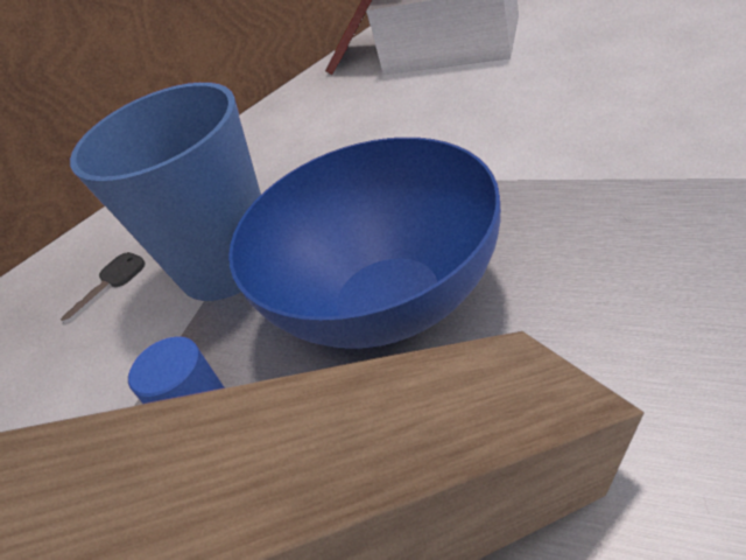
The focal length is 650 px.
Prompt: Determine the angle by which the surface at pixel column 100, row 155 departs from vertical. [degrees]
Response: 8°.

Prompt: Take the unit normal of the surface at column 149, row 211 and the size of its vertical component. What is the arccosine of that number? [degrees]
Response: 82°.

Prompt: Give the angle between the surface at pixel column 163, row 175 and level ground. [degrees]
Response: 82°.

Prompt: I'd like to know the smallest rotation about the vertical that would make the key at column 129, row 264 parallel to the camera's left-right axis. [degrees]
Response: 54°.

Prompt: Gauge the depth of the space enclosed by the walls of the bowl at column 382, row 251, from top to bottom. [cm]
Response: 4.9 cm.

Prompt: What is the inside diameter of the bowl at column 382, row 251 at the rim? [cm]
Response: 11.7 cm.

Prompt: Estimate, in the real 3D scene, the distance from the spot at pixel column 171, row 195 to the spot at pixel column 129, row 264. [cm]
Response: 11.6 cm.

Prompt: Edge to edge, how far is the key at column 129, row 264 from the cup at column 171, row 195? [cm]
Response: 2.8 cm.

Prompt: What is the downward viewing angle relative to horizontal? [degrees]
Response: 42°.

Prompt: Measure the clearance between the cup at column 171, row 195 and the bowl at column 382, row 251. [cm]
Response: 1.0 cm.

